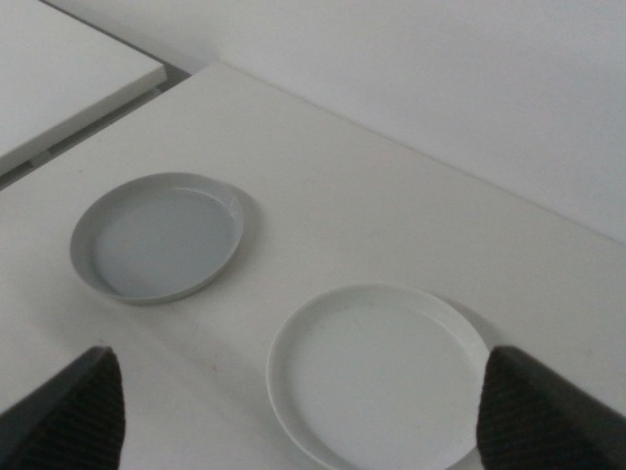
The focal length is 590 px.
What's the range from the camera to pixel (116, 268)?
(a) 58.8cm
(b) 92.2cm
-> (a)
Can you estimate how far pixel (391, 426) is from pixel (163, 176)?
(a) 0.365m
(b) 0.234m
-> (a)
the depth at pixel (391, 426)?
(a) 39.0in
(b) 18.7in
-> (b)
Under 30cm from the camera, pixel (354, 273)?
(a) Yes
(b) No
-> (b)
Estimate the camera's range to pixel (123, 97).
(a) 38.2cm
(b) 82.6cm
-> (b)
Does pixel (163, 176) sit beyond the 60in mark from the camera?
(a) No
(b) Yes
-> (a)
